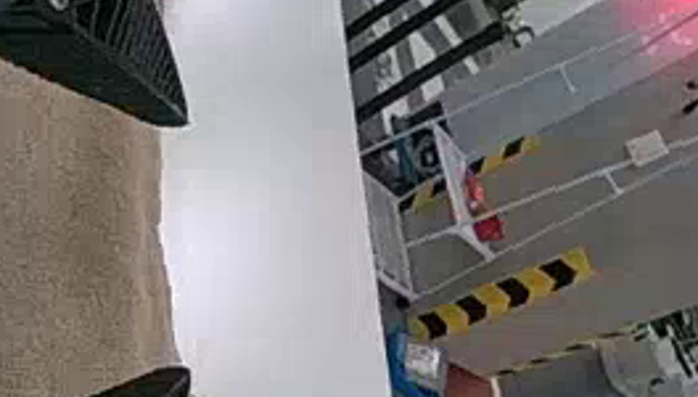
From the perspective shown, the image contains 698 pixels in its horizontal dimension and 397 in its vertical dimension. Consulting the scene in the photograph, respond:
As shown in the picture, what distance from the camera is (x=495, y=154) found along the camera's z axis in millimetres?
2562

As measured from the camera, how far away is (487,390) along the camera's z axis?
2.91 meters

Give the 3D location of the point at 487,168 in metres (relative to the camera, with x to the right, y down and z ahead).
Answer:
(0.627, -0.135, 2.551)

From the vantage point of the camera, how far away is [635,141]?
7.028ft

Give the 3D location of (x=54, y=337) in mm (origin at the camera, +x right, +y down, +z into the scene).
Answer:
(-126, 60, 254)

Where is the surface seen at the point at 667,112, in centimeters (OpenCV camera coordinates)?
(122.9, -33.4, 212.8)

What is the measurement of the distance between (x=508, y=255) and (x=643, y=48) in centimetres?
99.5

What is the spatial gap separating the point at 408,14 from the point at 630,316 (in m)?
3.54

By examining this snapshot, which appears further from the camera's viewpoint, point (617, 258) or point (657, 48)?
point (657, 48)

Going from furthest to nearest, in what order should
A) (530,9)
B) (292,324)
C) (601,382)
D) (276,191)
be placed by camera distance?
(530,9)
(601,382)
(276,191)
(292,324)

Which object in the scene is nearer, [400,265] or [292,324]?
[292,324]

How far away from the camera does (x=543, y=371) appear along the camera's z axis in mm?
3930

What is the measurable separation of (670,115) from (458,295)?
108.1 cm

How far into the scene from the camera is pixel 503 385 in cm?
315.4

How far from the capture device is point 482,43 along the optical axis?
228.7 cm

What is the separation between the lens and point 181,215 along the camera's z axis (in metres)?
0.41

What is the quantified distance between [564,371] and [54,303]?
189.28 inches

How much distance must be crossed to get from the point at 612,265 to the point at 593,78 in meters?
0.85

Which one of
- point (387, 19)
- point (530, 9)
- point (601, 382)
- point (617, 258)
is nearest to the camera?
point (617, 258)

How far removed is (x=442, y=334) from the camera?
2362mm

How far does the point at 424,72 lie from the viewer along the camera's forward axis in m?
2.35

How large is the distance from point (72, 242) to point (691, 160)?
205.5cm

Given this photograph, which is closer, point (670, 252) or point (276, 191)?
point (276, 191)
